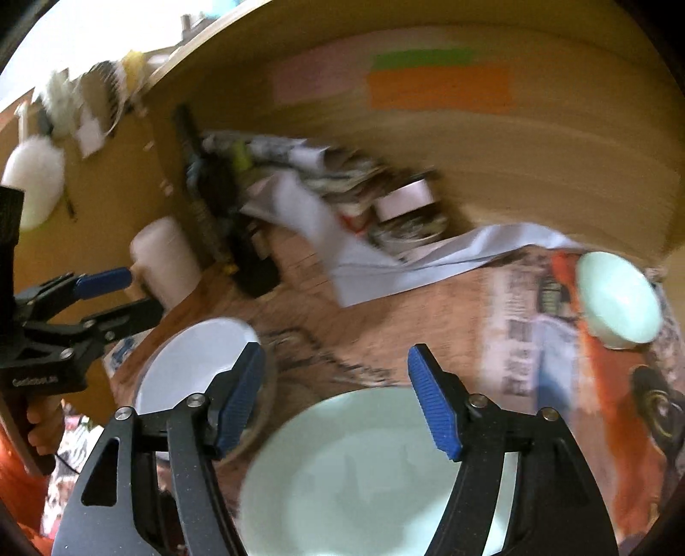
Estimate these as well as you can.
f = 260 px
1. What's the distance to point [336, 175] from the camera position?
roughly 32.7 cm
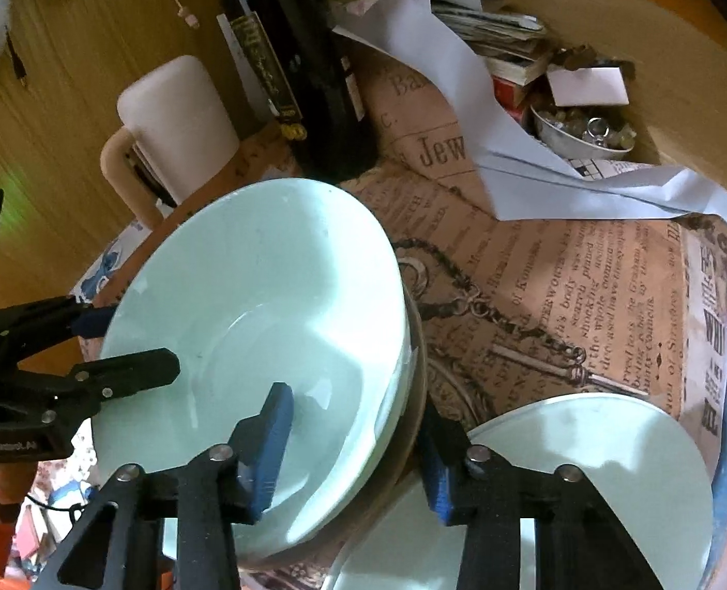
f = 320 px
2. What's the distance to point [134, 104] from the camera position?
roughly 16.1 cm
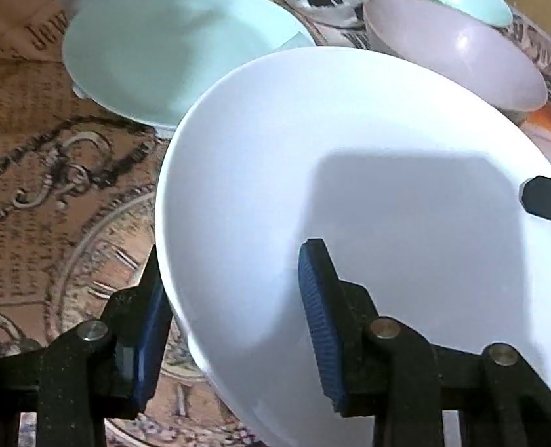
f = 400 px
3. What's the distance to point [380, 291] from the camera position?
roughly 14.5 cm
